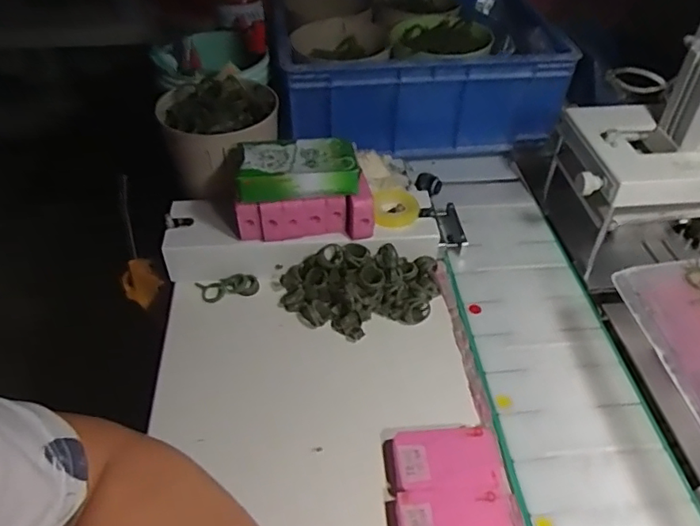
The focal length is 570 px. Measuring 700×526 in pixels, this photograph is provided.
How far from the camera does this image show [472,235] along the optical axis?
0.58 metres

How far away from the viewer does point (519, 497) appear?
387 mm

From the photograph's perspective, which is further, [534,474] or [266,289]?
[266,289]

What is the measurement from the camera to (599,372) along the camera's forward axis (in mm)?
460

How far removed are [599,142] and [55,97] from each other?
1.05 metres

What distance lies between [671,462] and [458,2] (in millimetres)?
574

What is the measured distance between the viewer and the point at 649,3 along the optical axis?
42.12 inches

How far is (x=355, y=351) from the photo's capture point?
1.641 feet

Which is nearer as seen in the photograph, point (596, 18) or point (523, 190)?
point (523, 190)

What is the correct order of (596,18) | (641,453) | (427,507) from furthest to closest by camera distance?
1. (596,18)
2. (641,453)
3. (427,507)

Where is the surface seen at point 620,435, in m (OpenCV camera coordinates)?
(0.199, 0.127, 0.419)

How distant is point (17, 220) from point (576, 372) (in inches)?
61.05

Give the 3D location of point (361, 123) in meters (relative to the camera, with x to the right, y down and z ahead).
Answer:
(0.013, -0.164, 0.668)

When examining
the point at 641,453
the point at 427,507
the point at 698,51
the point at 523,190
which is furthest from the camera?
the point at 523,190

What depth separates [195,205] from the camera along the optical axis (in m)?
0.55

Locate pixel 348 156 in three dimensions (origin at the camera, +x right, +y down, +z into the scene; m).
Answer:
(-0.002, -0.090, 0.484)

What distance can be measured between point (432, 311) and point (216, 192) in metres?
0.24

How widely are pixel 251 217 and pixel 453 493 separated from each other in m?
0.27

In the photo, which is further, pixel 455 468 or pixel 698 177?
pixel 698 177

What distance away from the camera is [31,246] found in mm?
1602

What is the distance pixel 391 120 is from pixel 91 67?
2.259 ft

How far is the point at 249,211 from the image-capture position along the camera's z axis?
1.602ft

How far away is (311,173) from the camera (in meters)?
0.47
